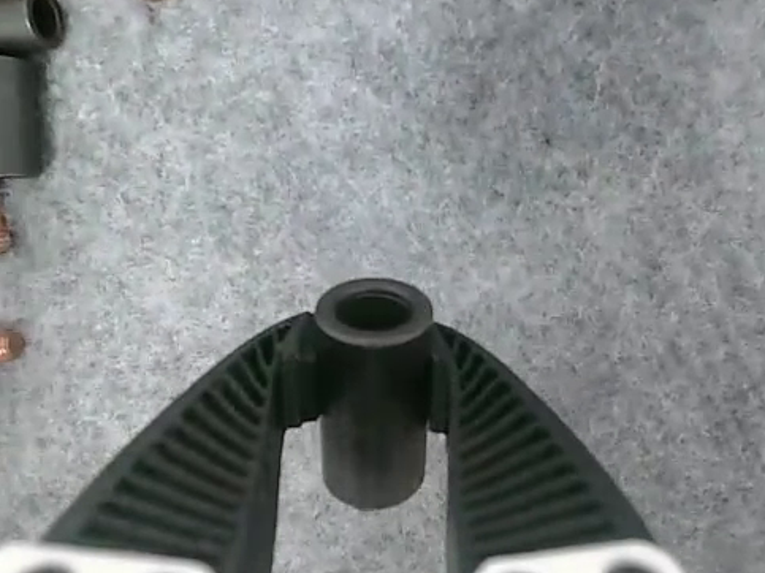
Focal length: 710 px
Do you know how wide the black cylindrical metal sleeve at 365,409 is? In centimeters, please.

Approximately 1.8 centimeters

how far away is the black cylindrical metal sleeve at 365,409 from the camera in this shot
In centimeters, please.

Approximately 11.8 centimeters

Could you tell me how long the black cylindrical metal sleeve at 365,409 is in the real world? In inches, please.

Approximately 1.7 inches

